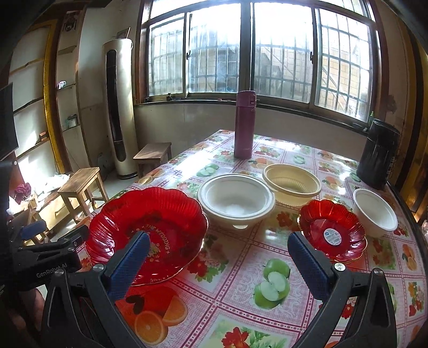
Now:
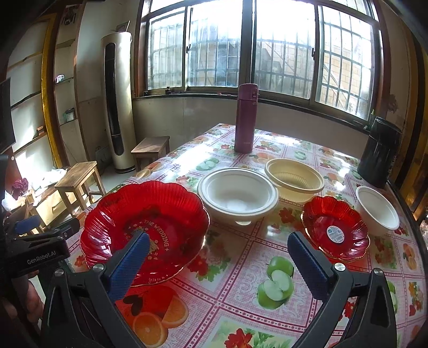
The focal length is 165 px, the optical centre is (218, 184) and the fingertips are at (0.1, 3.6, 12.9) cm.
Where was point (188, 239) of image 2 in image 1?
[188, 242]
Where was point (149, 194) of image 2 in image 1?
[151, 200]
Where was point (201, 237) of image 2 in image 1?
[199, 240]
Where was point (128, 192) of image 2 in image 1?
[131, 198]
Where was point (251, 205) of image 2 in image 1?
[249, 209]
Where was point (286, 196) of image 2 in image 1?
[283, 200]
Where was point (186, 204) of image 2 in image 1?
[186, 209]
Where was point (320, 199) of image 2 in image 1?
[318, 202]
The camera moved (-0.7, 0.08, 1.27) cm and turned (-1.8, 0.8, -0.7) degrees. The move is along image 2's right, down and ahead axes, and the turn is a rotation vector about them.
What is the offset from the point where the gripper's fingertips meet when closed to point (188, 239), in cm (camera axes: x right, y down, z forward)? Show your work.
In image 1: (188, 242)
Lens distortion: small
Corrected for the turn = (188, 242) rotated by (1.8, -0.8, 0.7) degrees = (185, 236)
Disparity in x = 185 - 188 = -3 px, too small to triangulate
Depth ≈ 24.4 cm
Right of the camera ≈ -4.6 cm
Down from the camera ≈ 8.6 cm
Offset = (right, down, depth) - fingertips = (-4.6, 8.6, 24.4) - (0.1, 3.6, 12.9) = (-4.7, 5.0, 11.5) cm
Between the fingers? no
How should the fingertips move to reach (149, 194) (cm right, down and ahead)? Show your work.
In image 1: (151, 200)
Lens distortion: small
Corrected for the turn = (151, 200) rotated by (1.8, -0.8, 0.7) degrees = (148, 194)
Disparity in x = 148 - 149 = -1 px, too small to triangulate
Depth ≈ 29.7 cm
Right of the camera ≈ -13.3 cm
Down from the camera ≈ 2.0 cm
Offset = (right, down, depth) - fingertips = (-13.3, 2.0, 29.7) - (0.1, 3.6, 12.9) = (-13.4, -1.6, 16.8) cm
Between the fingers? no
